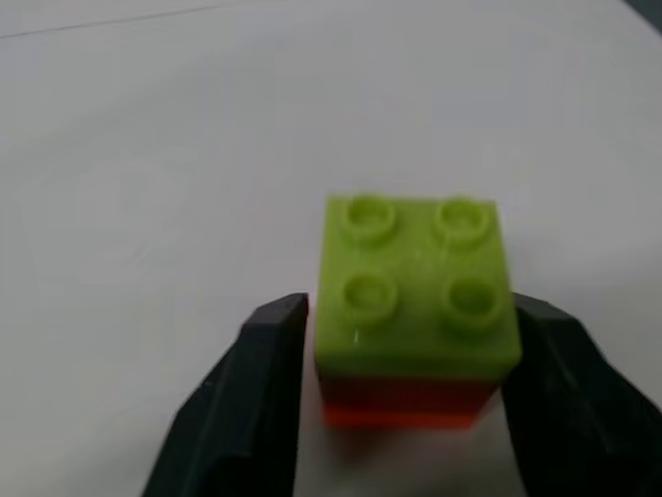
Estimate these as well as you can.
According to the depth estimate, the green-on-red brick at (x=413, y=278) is 3.1 inches from the camera.
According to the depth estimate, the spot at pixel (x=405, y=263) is 3.2 inches from the camera.
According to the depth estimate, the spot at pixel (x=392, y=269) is 3.1 inches from the camera.
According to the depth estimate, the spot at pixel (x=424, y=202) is 3.4 inches from the camera.
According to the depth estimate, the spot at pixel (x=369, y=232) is 3.2 inches from the camera.
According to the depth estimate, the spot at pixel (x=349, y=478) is 3.5 inches from the camera.
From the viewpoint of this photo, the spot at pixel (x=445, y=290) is 2.9 inches away.
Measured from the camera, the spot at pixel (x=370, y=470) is 3.5 inches away.
